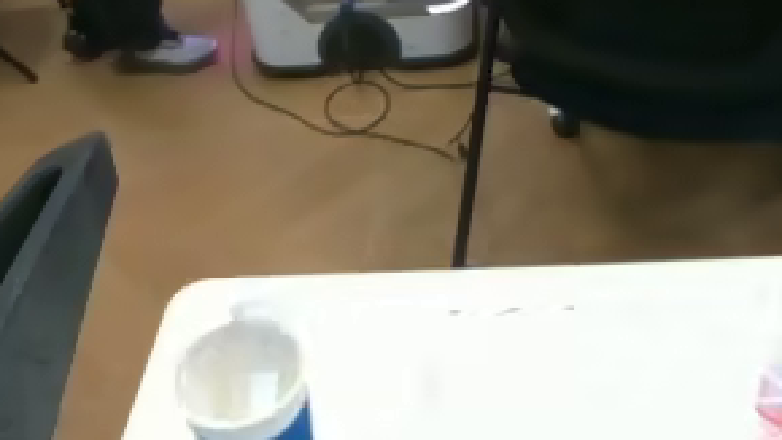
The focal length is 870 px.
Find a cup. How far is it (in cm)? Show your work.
Position in the image: (244, 368)
Opposite edges: (186, 419), (308, 398)
Size in pixels = √((308 - 186)² + (419 - 398)²) = 124 px
Physical size ≈ 6.6 cm
Depth = focal length · physical size / size in pixels = 870 · 6.6 / 124 = 46.3 cm
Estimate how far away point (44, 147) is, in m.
2.111
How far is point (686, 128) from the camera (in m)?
1.246
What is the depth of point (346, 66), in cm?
217.0
